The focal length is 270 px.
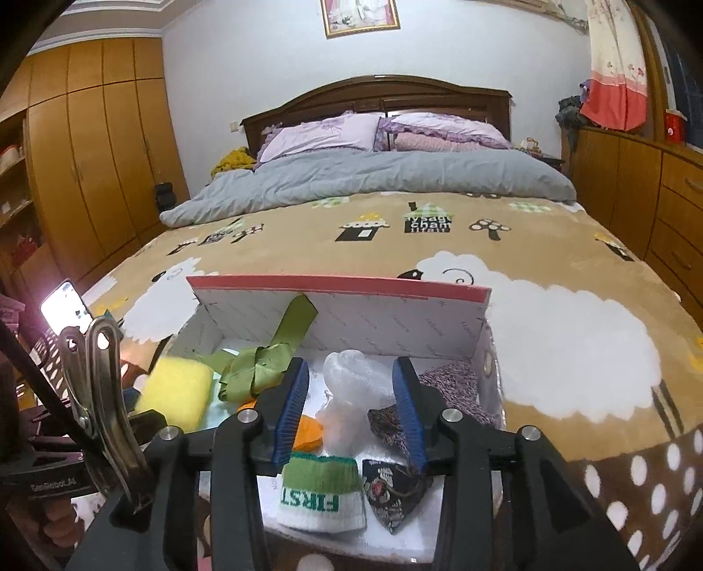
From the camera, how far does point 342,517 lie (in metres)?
0.12

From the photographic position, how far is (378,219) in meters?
0.59

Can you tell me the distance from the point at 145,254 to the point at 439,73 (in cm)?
206.2

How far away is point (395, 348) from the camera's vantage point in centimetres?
22.9

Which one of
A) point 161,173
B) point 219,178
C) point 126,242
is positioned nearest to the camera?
point 219,178

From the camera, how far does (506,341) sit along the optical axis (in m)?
0.24

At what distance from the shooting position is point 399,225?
541 millimetres

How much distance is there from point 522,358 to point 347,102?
80.69 inches

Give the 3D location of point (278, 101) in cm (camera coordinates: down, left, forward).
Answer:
(-154.4, 58.8, 169.9)

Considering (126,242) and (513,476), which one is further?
(126,242)

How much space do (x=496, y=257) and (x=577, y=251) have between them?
19.5 centimetres

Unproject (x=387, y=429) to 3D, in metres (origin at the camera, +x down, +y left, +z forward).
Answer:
(0.086, -0.023, 0.158)

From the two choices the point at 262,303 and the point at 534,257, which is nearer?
the point at 262,303

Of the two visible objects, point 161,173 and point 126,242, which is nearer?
point 126,242

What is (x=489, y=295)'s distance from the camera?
157 mm

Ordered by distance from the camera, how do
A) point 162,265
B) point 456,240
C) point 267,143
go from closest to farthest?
point 456,240
point 162,265
point 267,143

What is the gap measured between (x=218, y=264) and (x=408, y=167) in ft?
2.02

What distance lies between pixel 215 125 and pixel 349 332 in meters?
2.58

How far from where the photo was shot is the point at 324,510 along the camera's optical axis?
0.12m

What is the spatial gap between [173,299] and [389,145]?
4.156 feet

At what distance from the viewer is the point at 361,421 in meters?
0.17

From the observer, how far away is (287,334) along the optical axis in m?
0.23

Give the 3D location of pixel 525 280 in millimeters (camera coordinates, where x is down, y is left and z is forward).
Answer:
(-21, -242, 322)
